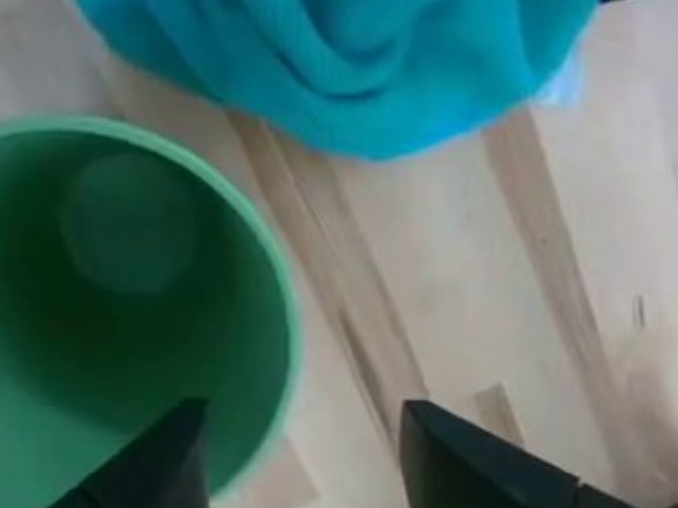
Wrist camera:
1. In a selfie-style mirrored version of this photo, is the green cup on the left side?
no
2. If this photo were rotated a quarter turn clockwise, which part would the green cup end up in, bottom or top?
top
